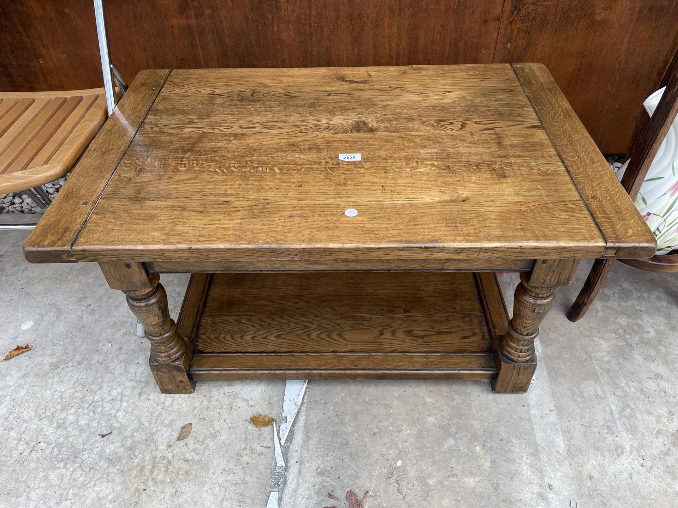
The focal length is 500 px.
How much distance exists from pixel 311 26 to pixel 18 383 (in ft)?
5.41

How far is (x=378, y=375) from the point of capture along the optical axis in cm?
150

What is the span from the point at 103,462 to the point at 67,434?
161 mm

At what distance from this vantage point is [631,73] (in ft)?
6.64

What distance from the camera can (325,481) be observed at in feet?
4.38

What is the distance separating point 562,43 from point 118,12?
1759 mm

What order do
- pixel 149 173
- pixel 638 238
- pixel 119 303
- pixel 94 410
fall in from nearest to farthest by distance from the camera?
pixel 638 238 → pixel 149 173 → pixel 94 410 → pixel 119 303

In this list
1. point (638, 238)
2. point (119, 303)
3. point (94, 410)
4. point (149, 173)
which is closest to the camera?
point (638, 238)

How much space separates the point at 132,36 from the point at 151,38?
0.08 m

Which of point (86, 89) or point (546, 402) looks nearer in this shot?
point (546, 402)

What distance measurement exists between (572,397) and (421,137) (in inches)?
36.1

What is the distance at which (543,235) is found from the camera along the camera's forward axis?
1.08 metres

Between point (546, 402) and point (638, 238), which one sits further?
point (546, 402)

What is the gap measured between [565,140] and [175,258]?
106 cm

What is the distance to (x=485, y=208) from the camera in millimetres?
1153

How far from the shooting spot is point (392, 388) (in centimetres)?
155

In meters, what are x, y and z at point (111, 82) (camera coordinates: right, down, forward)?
(-0.77, -0.58, 1.68)

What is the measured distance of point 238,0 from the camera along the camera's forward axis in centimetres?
190

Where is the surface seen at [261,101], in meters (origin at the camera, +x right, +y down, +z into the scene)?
(-0.24, -0.48, 1.56)

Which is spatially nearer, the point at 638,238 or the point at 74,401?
the point at 638,238

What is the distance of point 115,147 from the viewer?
137 centimetres

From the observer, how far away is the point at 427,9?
6.24ft

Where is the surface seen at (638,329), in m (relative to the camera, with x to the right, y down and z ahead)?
(1.04, 0.26, 1.72)
